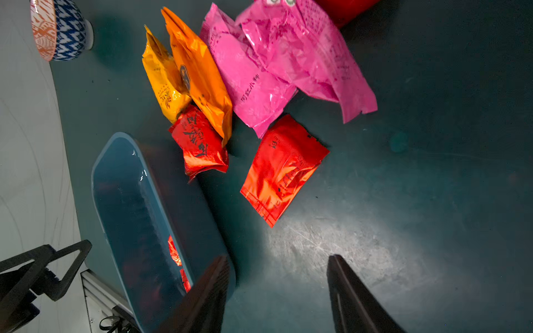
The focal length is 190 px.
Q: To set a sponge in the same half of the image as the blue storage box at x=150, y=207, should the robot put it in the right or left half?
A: left
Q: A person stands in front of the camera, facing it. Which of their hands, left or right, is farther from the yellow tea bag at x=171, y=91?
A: left
